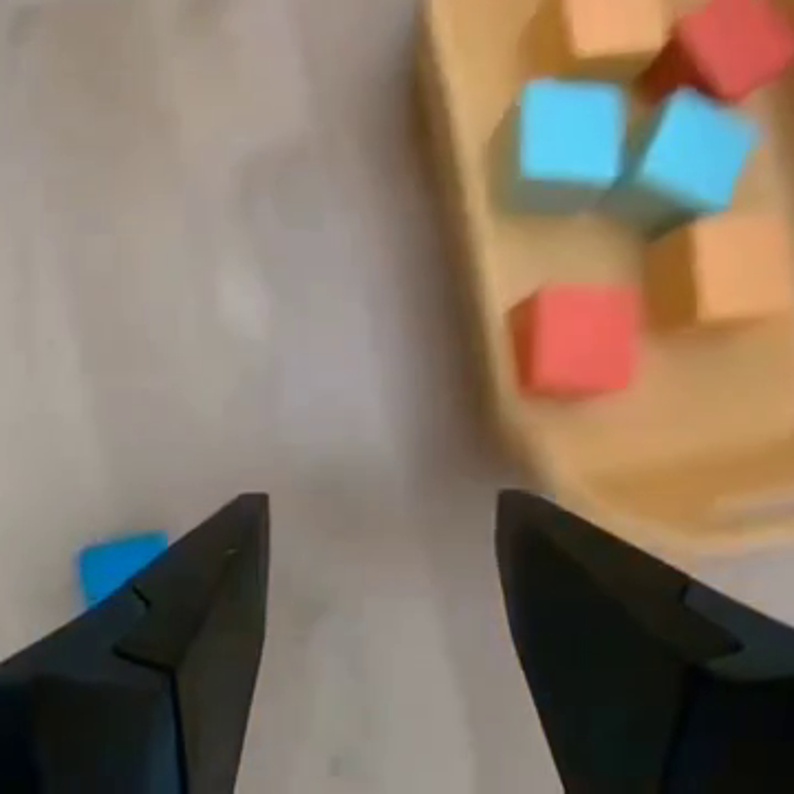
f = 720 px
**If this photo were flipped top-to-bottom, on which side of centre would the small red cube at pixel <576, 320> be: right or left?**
Right

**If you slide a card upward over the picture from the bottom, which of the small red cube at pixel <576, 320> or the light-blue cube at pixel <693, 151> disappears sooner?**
The small red cube

